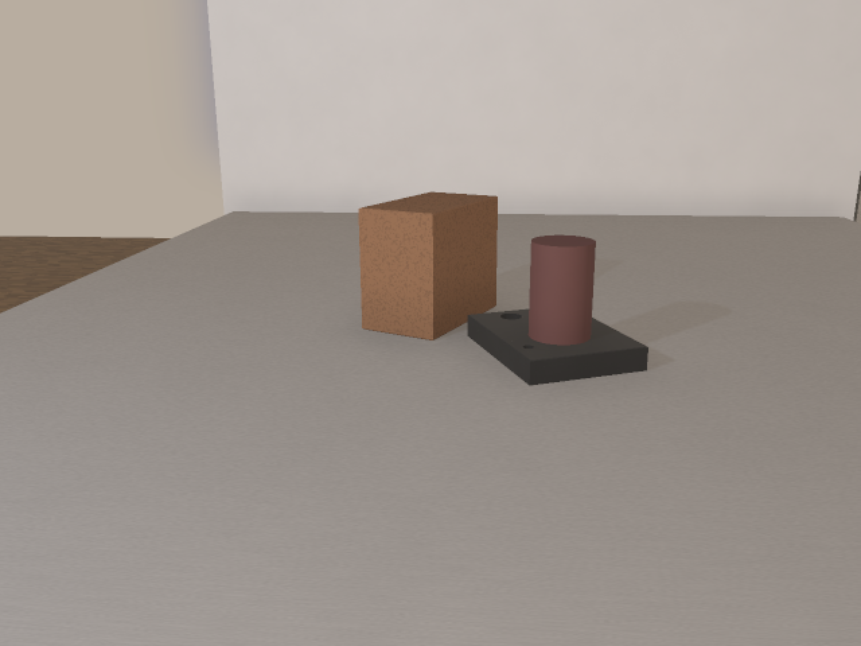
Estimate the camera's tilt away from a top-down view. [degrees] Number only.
74
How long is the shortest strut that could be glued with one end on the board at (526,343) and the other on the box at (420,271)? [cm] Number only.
1.3
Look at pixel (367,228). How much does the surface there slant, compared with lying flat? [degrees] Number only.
90
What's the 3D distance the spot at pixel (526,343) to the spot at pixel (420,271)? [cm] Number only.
8.6
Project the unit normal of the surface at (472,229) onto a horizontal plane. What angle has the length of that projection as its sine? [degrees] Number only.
90
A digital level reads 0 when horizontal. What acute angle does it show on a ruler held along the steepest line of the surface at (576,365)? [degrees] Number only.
90
